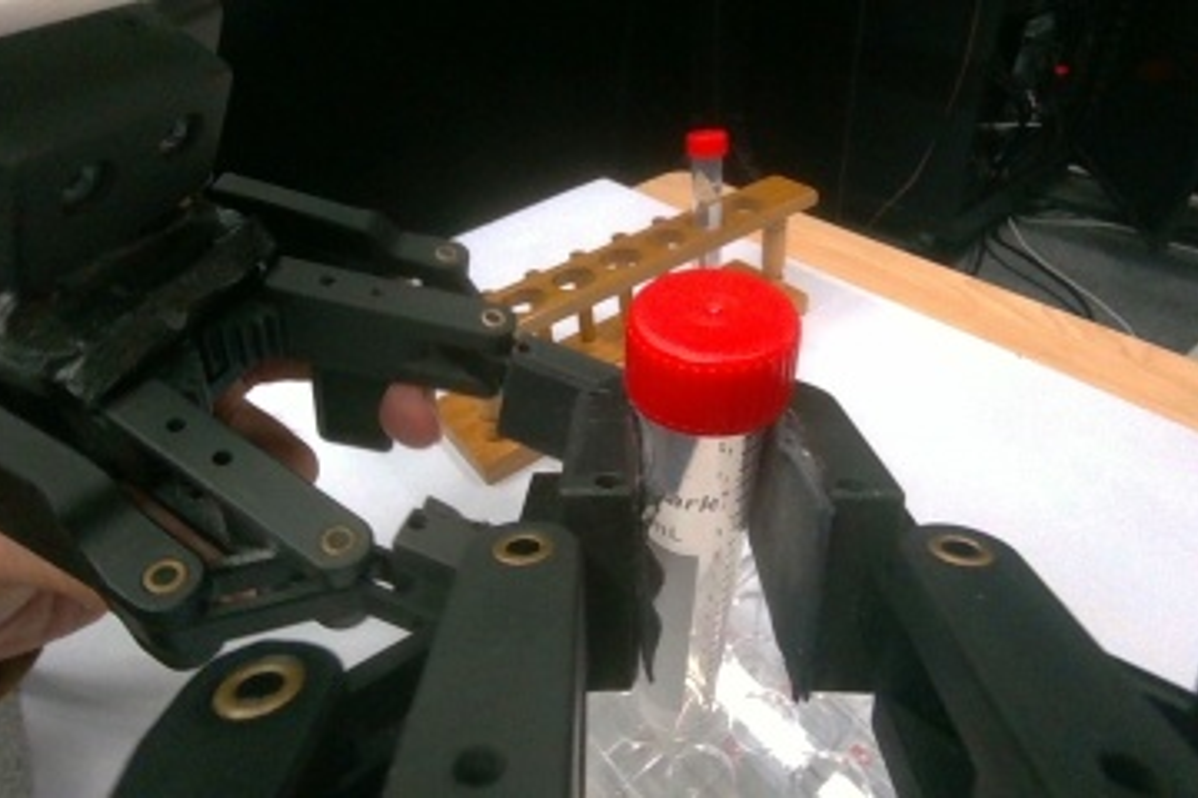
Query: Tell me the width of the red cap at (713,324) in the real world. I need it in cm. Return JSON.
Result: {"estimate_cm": 1.8}
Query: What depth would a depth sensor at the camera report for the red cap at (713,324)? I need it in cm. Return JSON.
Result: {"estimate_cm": 7.5}
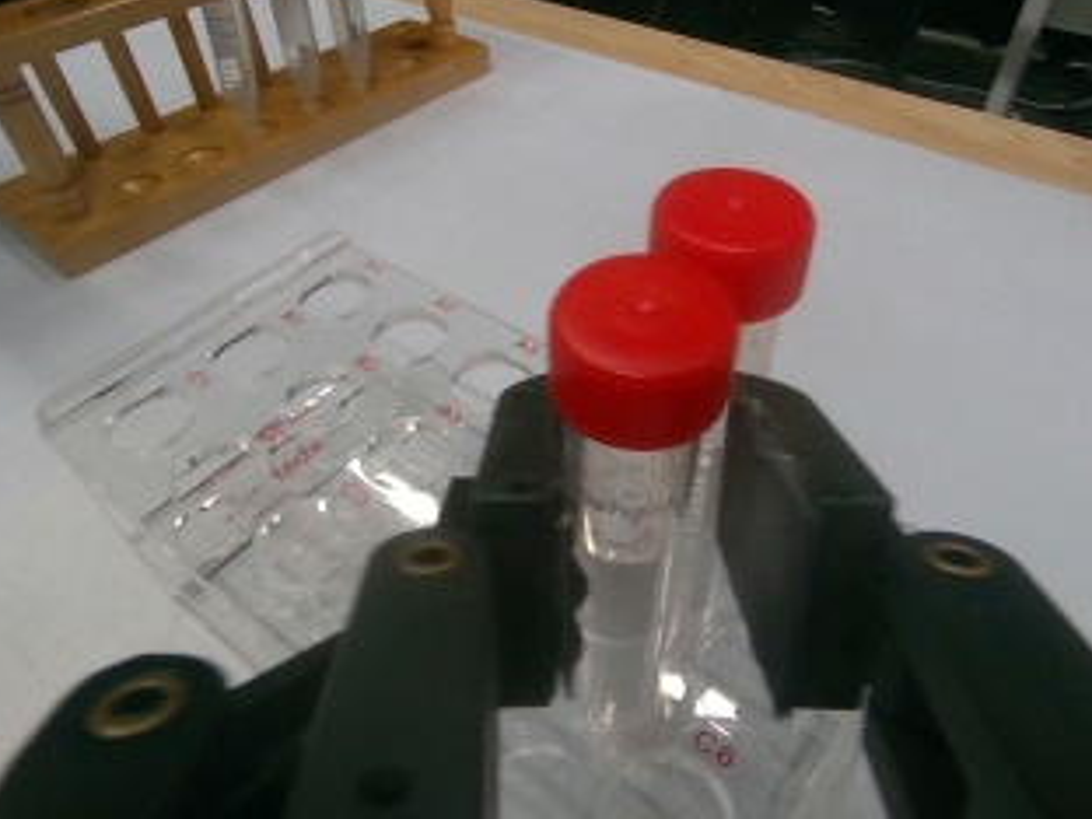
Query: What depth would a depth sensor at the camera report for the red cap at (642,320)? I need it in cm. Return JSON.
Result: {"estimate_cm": 7.0}
